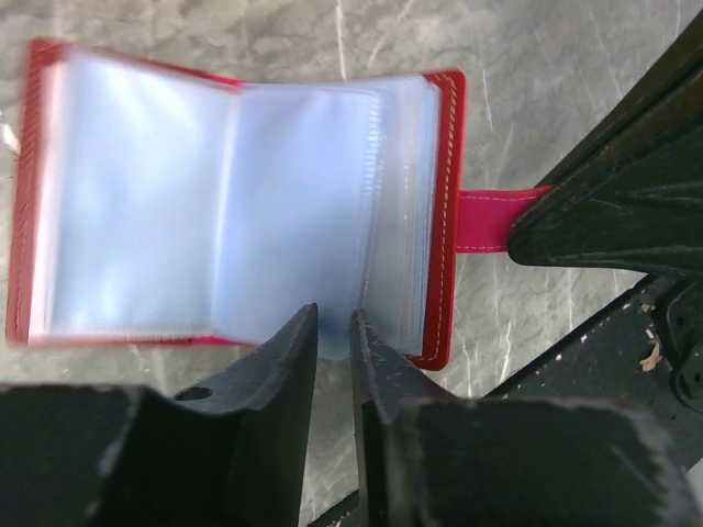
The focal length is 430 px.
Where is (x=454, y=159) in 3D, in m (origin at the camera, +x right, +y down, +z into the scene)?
(0.034, -0.035, 0.141)

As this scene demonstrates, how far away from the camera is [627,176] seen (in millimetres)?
102

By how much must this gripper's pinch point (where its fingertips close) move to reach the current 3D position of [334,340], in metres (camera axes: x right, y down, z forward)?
(0.000, 0.009, 0.008)

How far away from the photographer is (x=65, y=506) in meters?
0.034

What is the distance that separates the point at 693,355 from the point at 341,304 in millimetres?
244

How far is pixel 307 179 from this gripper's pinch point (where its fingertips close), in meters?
0.050

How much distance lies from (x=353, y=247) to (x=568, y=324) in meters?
0.152

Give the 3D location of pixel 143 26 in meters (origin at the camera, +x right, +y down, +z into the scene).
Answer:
(-0.076, -0.089, 0.157)

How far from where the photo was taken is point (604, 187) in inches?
4.18

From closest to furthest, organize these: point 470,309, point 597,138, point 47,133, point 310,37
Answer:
point 597,138, point 47,133, point 310,37, point 470,309

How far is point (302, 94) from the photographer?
0.157 m

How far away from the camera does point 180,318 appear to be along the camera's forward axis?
0.153 metres

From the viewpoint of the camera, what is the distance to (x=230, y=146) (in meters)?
0.159

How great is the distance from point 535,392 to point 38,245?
0.758 feet

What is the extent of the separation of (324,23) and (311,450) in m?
0.183

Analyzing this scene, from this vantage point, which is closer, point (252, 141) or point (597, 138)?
point (597, 138)

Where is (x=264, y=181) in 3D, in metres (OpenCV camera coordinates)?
(-0.031, -0.031, 0.157)

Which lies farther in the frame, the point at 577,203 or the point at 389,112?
the point at 389,112

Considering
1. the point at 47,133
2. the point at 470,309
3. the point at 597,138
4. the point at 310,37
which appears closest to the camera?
the point at 597,138

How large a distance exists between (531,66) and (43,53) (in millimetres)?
217

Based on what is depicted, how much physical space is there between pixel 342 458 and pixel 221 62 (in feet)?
0.569

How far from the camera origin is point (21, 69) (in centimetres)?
14.4

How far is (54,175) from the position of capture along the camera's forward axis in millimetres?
139

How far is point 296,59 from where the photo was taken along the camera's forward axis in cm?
17.8

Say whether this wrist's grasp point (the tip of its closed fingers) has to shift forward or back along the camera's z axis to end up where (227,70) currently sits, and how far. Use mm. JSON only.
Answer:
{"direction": "forward", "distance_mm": 19}

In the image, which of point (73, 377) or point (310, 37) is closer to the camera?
point (73, 377)

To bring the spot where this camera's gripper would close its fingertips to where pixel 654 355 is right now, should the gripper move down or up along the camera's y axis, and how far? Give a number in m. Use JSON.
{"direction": "down", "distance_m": 0.037}
